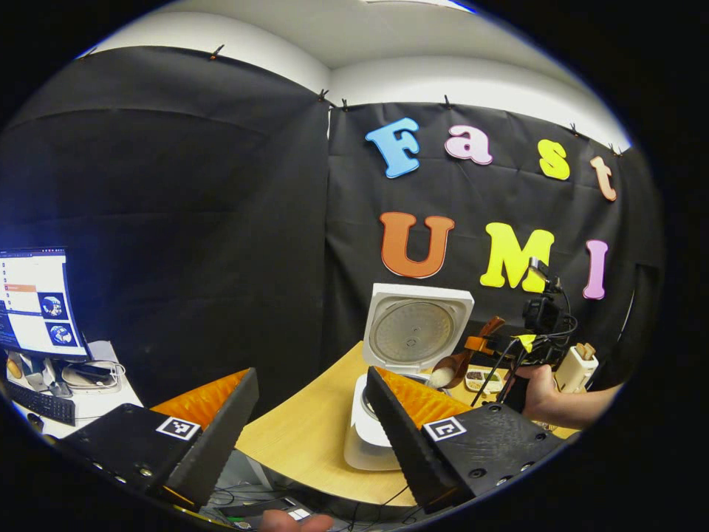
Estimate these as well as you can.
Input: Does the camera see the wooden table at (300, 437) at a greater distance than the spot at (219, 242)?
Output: no
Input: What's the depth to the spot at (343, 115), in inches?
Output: About 39.5in from the camera.
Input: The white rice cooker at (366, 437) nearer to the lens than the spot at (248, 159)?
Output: yes
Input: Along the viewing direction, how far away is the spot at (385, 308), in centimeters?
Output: I'd say 46.3cm.
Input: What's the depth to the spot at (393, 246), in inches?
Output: Estimated at 38.3in.
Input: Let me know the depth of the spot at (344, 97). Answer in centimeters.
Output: It's 100.8cm away.
